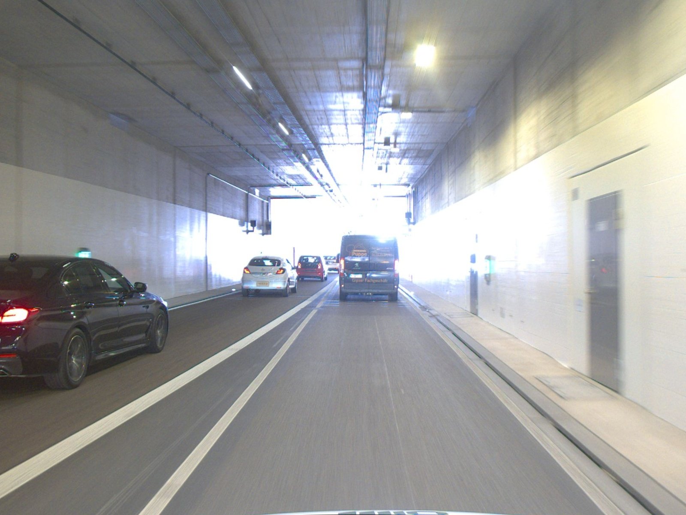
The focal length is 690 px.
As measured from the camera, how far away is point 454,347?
11.9 metres

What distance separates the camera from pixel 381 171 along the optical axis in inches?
1177

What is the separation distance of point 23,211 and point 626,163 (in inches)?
442

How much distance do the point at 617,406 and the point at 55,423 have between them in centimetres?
558

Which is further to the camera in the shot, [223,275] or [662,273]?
[223,275]

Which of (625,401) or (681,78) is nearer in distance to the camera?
(681,78)

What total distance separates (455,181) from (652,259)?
1480 centimetres

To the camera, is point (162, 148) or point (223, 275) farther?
point (223, 275)

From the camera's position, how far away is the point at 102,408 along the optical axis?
7211 millimetres

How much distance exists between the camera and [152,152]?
21.2 m

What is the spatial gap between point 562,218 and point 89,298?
6577 mm

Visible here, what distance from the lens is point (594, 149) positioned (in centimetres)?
862

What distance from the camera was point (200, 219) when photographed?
87.9 feet

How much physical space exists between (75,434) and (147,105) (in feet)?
39.6

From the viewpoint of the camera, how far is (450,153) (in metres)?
22.7

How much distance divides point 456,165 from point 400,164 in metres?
7.38

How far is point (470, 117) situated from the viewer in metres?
18.7

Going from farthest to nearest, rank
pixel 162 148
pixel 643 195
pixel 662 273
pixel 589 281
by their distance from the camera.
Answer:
pixel 162 148, pixel 589 281, pixel 643 195, pixel 662 273

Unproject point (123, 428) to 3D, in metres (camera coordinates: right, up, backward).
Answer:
(-2.01, -1.49, -6.38)

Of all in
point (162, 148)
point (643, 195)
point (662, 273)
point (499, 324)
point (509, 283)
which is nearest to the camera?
point (662, 273)

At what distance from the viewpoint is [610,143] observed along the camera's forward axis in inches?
318

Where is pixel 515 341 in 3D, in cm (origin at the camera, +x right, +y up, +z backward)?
(312, -144, -1246)

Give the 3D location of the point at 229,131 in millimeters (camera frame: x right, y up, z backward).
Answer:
(-3371, 3583, -20654)
